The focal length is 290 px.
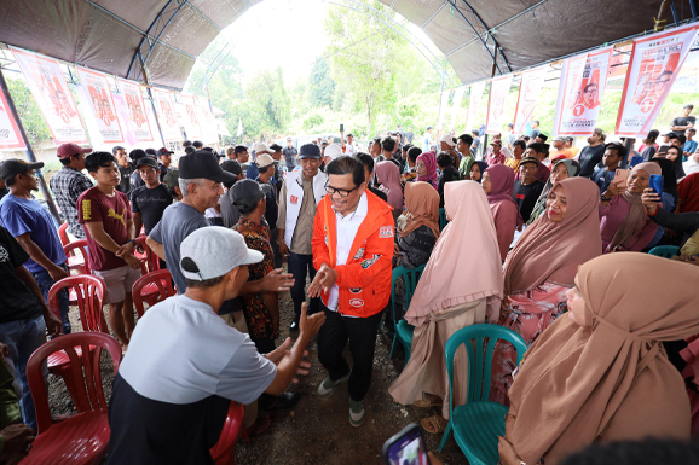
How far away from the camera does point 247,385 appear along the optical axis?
50.4 inches

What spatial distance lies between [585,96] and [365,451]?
715cm

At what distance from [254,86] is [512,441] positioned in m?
31.5

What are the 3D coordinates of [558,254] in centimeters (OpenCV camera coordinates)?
(163, 17, 229)

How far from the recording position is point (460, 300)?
6.83 ft

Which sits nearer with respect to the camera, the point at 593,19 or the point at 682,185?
the point at 682,185

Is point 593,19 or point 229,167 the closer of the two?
point 229,167

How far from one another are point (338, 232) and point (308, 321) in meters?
0.68

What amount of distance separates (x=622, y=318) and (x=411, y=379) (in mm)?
1602

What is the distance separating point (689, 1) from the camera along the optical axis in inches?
174

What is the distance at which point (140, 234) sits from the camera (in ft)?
13.4

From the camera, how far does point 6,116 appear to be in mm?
3974

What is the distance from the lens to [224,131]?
629 inches

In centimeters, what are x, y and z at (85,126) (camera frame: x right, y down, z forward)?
(-537, -217, 562)

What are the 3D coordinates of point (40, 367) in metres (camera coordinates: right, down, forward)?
(-1.85, 0.81, 1.67)

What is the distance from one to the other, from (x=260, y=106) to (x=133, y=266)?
2806 centimetres

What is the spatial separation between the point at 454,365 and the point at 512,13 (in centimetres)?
979

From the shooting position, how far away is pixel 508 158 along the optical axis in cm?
690

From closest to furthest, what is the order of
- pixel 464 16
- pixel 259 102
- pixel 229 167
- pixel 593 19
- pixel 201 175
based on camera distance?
pixel 201 175
pixel 229 167
pixel 593 19
pixel 464 16
pixel 259 102

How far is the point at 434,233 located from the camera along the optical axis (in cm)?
278

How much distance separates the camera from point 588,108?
221 inches

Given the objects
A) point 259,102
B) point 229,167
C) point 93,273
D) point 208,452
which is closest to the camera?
point 208,452

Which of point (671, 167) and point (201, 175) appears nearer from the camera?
point (201, 175)
